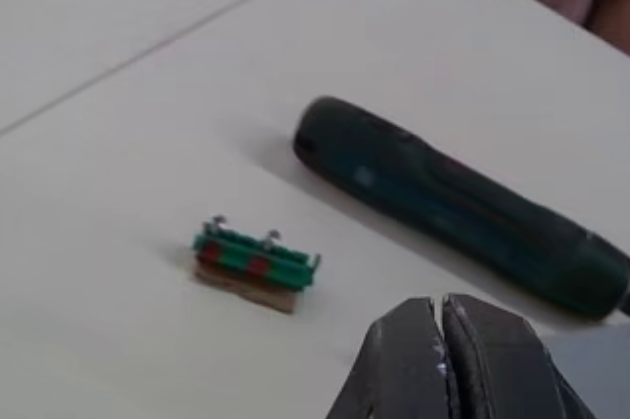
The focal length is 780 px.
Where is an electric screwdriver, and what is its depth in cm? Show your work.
Location: (467, 208)
Edge pixels: (496, 272), (533, 204)
Apparent size = √((533 - 496)² + (272 - 204)²) = 77 px
Physical size ≈ 3.6 cm
Distance = focal length · physical size / apparent size = 780 · 3.6 / 77 = 36.5 cm
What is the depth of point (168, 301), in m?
0.280
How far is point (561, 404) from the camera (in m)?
0.071
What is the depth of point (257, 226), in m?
0.327
